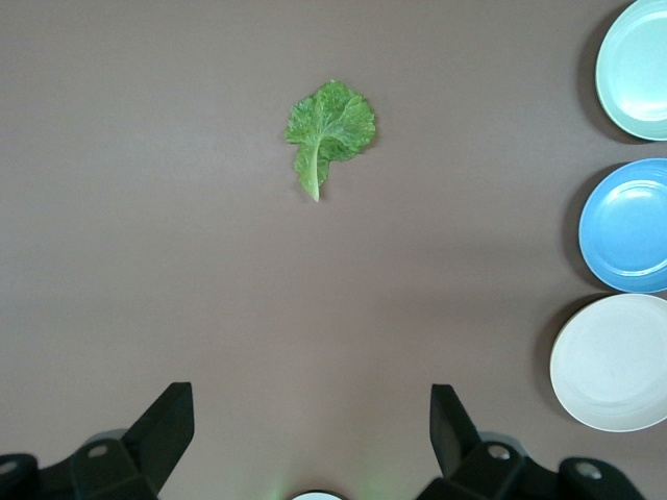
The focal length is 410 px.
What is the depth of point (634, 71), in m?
0.561
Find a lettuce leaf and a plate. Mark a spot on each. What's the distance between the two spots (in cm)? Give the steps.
Lettuce leaf: pixel (331, 124), depth ≈ 58.3 cm
Plate: pixel (610, 349), depth ≈ 63.2 cm
Difference in the image plane ≈ 55.4 cm
Depth difference = 63.2 − 58.3 = 4.9 cm
Distance = √(difference in the image plane² + depth difference²) = √(55.4² + 4.9²) = 55.6 cm
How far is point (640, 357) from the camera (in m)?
0.632
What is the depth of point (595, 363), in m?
0.636
